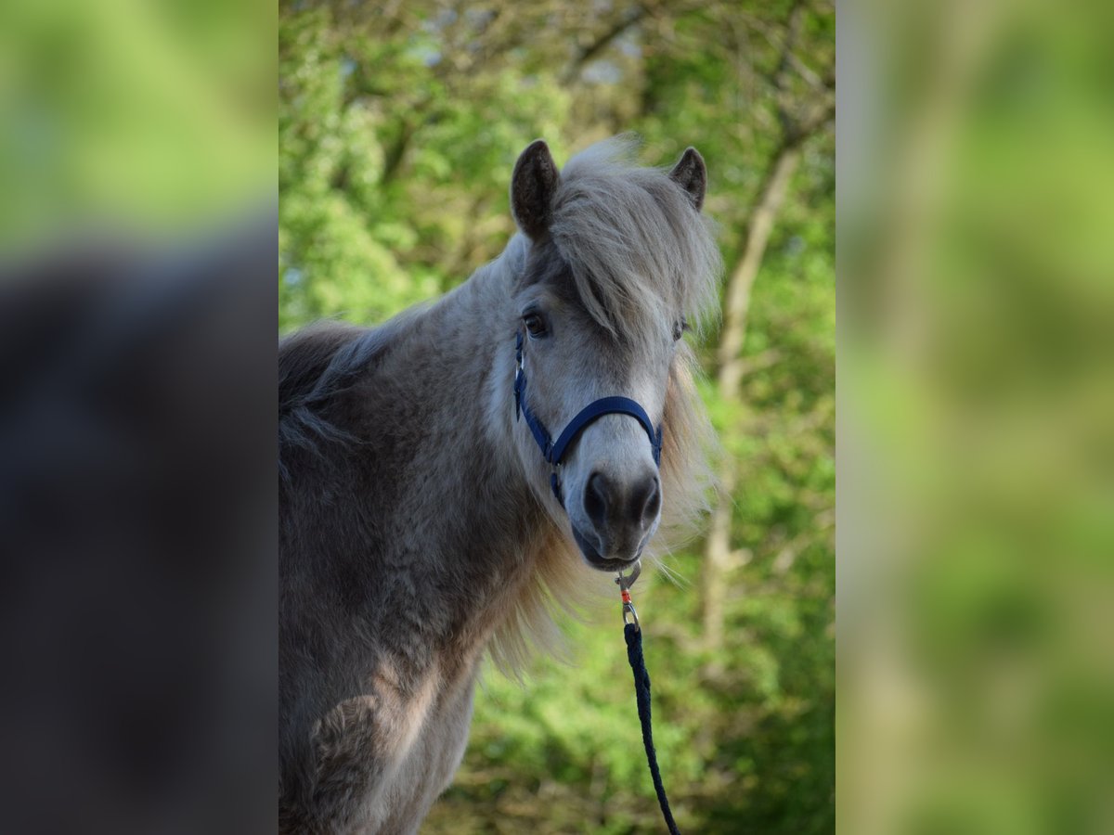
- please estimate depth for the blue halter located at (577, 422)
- I'd estimate 175.0 cm.
